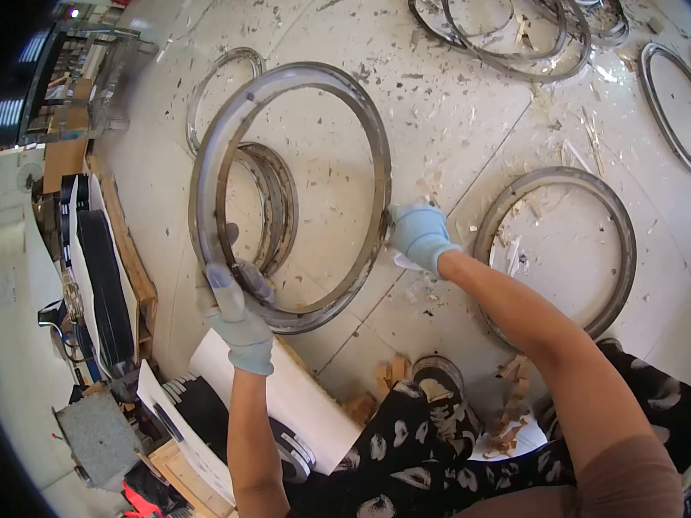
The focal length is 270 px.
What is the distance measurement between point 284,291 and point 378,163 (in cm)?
36.9

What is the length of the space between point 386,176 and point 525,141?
0.266 metres

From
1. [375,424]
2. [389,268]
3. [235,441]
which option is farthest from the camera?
[389,268]

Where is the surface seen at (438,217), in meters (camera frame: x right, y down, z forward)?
(0.144, -0.066, 0.395)

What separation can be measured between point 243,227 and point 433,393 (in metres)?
0.584

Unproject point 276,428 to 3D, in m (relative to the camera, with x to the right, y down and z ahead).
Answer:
(-0.188, 0.433, 0.568)

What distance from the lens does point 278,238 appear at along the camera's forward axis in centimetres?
57.5

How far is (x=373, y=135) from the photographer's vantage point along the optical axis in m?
0.402

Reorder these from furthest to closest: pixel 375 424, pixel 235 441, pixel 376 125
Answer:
pixel 376 125, pixel 375 424, pixel 235 441

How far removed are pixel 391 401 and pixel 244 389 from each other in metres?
0.209

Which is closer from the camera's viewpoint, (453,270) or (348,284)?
(453,270)

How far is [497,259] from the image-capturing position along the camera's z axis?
1.344 feet

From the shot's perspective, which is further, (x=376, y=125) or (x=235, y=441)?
(x=376, y=125)

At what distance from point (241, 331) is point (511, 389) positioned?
526mm

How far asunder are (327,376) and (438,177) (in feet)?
1.708

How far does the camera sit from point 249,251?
25.88 inches

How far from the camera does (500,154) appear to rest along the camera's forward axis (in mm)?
377

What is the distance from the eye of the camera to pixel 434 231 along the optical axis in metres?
0.385

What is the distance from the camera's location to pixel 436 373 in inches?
17.75

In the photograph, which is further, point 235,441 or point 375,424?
point 375,424

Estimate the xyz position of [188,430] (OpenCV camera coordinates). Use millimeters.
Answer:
(-426, 442, 496)

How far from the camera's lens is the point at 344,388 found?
60.2 centimetres

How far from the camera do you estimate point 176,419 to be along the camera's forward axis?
1.697ft
